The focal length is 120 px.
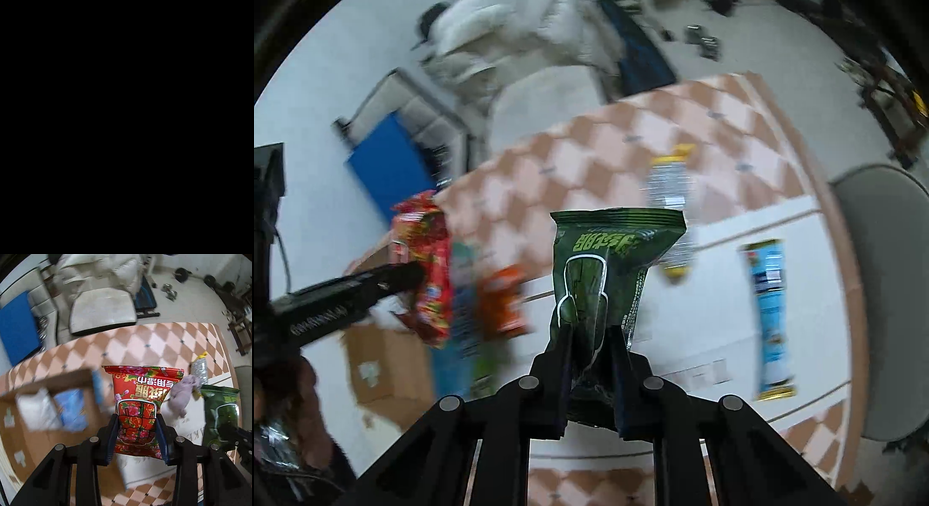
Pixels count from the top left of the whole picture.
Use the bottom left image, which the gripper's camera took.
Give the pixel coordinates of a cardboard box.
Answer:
[44, 453]

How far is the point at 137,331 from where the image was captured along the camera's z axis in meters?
0.32

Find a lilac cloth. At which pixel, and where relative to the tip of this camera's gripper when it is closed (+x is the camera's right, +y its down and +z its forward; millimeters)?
(182, 395), offset (125, -3, 136)

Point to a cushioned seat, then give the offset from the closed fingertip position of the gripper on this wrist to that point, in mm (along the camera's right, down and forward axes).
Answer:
(102, 310), offset (-166, -478, 518)

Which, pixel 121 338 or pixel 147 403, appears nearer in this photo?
pixel 147 403

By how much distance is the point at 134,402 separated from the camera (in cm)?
11.1

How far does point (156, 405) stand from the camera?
0.356 ft

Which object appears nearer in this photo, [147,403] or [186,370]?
[147,403]

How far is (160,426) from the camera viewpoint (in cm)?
9.2

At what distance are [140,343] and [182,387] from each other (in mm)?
160

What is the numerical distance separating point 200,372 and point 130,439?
0.874 ft

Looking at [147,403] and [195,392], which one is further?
[195,392]

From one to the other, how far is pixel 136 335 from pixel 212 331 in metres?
0.31

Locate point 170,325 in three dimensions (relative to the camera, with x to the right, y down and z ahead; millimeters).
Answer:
(136, -174, 328)

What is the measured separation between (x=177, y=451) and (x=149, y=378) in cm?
7.1

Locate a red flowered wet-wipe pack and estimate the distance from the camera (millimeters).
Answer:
(143, 394), 111 millimeters

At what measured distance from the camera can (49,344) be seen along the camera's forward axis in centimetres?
59.6

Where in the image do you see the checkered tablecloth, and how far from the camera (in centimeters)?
[154,341], 31.5 centimeters

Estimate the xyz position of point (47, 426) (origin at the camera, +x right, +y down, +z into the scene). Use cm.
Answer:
(-18.6, 10.6, 21.8)

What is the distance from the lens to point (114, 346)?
12.00 inches

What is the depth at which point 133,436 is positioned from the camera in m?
0.11

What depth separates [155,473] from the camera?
262mm
